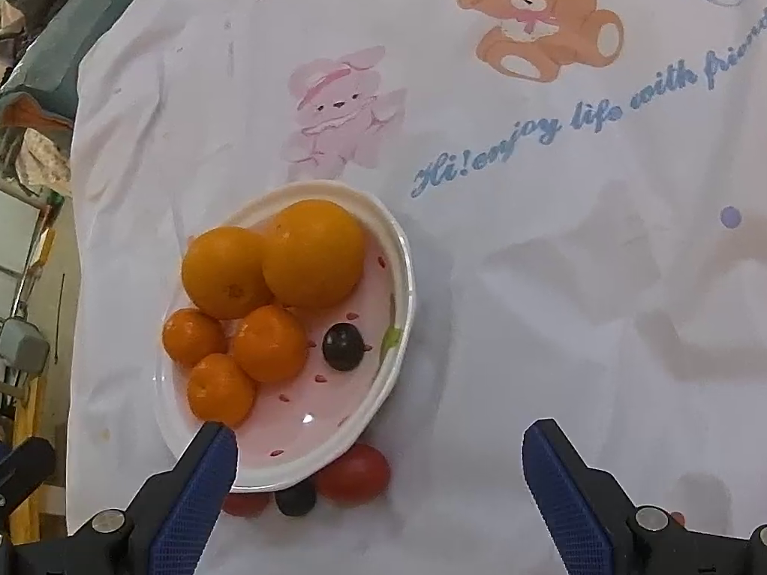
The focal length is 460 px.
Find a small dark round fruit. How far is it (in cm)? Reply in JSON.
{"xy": [341, 344], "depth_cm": 25.1}
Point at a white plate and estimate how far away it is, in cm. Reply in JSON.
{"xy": [304, 422], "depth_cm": 25.4}
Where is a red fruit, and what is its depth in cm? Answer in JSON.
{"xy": [353, 480], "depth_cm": 21.0}
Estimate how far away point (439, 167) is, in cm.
26.2
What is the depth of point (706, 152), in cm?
18.1
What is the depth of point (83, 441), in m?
0.306
